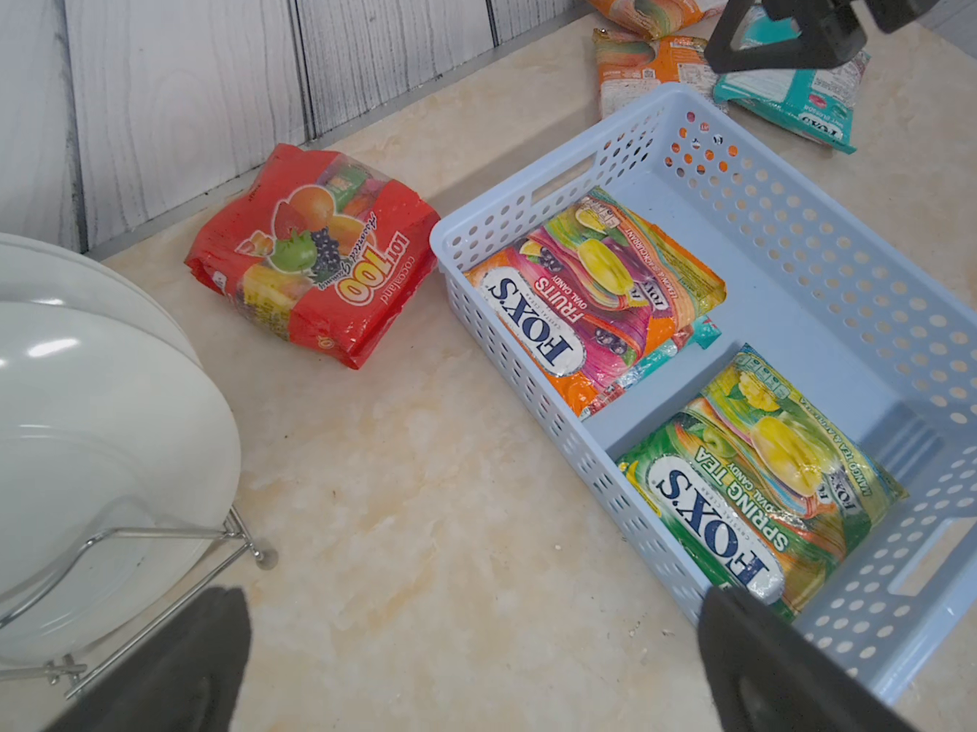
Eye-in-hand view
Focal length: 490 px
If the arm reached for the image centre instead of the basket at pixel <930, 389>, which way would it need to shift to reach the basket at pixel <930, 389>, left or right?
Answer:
Right.
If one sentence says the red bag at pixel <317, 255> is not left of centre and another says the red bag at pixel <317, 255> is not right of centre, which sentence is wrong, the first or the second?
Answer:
The first.
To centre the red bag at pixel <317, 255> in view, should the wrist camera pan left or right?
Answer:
Left.
